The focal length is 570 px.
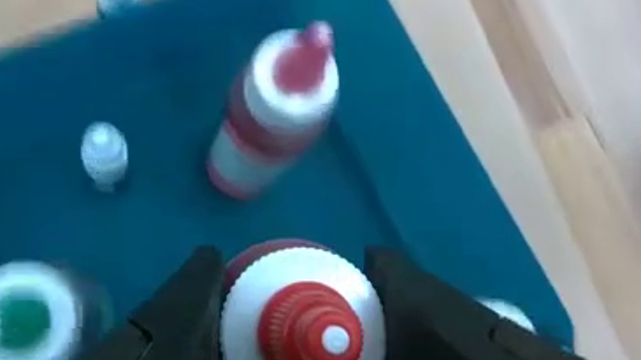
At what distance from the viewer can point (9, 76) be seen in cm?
18.7

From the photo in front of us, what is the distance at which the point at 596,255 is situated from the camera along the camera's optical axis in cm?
30.9

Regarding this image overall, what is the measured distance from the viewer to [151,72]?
0.809 feet

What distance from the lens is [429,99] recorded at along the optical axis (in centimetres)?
22.8

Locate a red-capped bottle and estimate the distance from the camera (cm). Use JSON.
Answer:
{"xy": [302, 329], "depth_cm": 8.1}

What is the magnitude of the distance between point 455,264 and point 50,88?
7.19 inches

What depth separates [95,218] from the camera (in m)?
0.23

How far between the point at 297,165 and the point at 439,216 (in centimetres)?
6.7

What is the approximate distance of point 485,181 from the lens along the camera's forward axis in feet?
0.73

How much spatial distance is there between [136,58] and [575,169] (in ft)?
0.76

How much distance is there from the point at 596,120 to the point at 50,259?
0.29 meters

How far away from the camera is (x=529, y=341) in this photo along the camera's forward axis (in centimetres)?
7.3

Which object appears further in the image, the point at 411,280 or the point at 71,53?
the point at 71,53

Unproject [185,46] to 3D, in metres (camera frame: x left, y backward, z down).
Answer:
(0.059, -0.242, -0.058)

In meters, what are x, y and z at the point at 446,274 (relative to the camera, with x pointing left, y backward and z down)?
(-0.054, -0.263, 0.042)

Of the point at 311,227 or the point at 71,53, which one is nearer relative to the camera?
the point at 71,53

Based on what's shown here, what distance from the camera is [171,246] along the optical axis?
24.3cm

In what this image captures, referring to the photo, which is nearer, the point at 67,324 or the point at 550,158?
the point at 67,324
